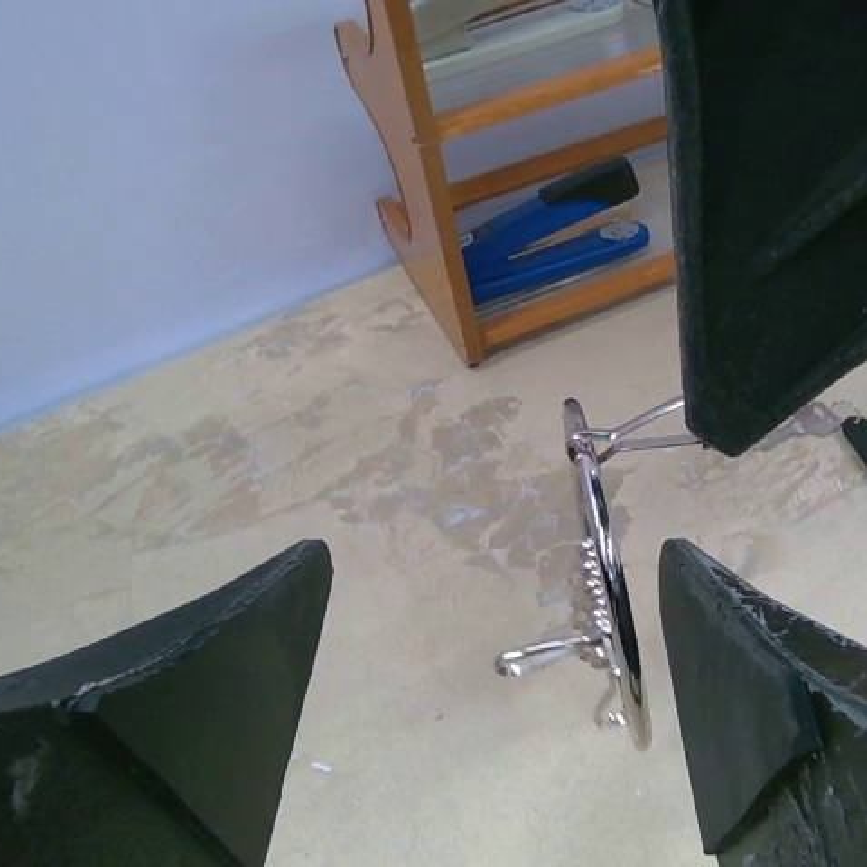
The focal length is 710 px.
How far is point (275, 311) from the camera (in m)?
0.55
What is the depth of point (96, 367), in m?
0.51
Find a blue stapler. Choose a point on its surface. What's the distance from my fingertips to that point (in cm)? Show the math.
Where the fingertips would meet: at (492, 558), depth ≈ 14.8 cm
Blue stapler: at (508, 261), depth ≈ 48.4 cm
Ahead = object depth - fingertip depth = 48.4 - 14.8 = 33.6 cm
Right of the fingertips ≈ -0.7 cm
Down from the fingertips ≈ -14.8 cm
Total distance = sqrt(ahead^2 + right^2 + down^2) = sqrt(33.6^2 + (-0.7)^2 + (-14.8)^2) = 36.7 cm
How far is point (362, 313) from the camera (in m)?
0.51
